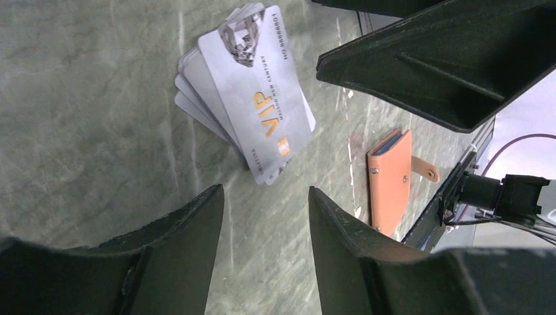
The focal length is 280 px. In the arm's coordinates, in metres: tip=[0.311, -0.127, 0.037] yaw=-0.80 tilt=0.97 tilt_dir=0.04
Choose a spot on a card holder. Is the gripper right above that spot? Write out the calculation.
Card holder: at (393, 164)
Going straight down, the gripper lands at: (233, 180)
Error right in the picture ≈ 0.187 m
Error up in the picture ≈ -0.018 m (measured in the arm's xy plane; from this camera angle, the point appears above the landing spot)
Picture right, in the arm's axes = (cos(yaw), sin(yaw)) = (cos(-0.80), sin(-0.80)) = (0.697, -0.717)
Picture up, in the arm's axes = (-sin(yaw), cos(yaw)) = (0.717, 0.697)
Move = error right * picture right + error up * picture up = 0.187 * (0.697, -0.717) + (-0.018) * (0.717, 0.697) = (0.117, -0.147) m
Target = tip + move = (0.311, -0.127) + (0.117, -0.147) = (0.428, -0.274) m
Distance to move = sqrt(0.117^2 + (-0.147)^2) = 0.188 m
Lined up (within 0.02 m)? 0.188 >= 0.02, so no
